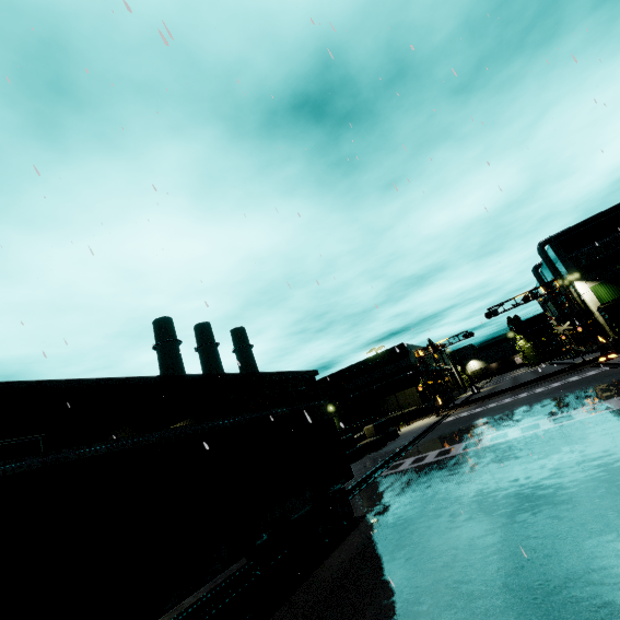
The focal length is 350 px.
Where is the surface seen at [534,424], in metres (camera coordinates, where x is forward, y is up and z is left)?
(17.38, -5.51, -10.87)

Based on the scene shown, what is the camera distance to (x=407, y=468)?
18.0m

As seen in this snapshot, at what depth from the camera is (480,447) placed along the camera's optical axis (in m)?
16.6

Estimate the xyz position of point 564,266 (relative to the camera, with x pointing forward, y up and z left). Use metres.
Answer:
(45.82, 5.76, -33.04)

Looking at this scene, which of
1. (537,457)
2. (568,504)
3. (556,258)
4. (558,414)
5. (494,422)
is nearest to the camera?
(568,504)

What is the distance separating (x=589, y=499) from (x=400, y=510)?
5.46 m

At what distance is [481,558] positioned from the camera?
6.69m

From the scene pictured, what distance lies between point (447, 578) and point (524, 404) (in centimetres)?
2439

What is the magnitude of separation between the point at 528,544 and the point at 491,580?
125cm

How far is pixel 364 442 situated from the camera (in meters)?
29.4

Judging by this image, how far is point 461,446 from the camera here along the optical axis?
18.5 metres

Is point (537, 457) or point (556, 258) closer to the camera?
point (537, 457)

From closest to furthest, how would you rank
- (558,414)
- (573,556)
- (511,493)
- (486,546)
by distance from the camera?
1. (573,556)
2. (486,546)
3. (511,493)
4. (558,414)

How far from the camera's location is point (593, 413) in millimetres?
15156

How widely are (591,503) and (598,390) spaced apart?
55.9 feet

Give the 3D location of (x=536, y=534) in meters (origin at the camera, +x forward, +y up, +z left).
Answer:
(6.84, -4.20, -4.27)

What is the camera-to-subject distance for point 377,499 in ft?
45.6

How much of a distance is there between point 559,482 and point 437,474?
239 inches

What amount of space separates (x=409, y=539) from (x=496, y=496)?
270cm

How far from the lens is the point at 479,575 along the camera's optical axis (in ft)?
20.1

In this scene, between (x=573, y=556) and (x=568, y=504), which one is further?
(x=568, y=504)

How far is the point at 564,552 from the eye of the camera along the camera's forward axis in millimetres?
5916

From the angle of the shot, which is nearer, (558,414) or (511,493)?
(511,493)
